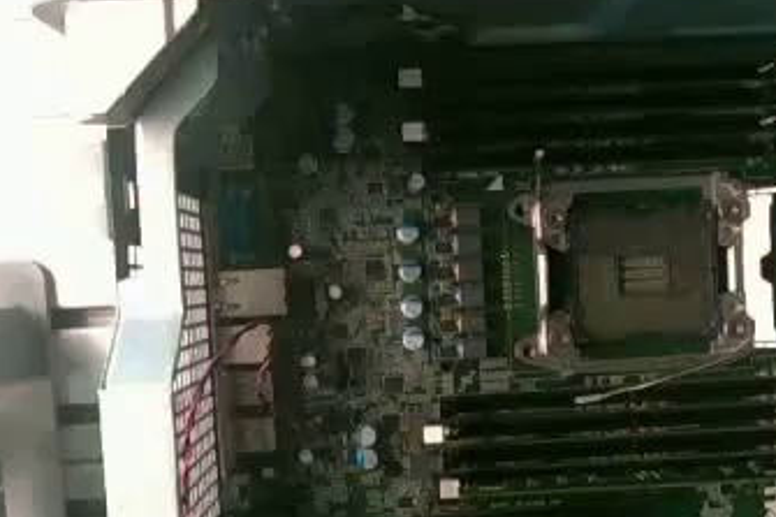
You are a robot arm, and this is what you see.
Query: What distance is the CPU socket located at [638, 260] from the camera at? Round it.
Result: 14 inches
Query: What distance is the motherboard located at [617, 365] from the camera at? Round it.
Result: 14 inches
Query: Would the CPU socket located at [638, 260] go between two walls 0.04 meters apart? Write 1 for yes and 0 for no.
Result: 0
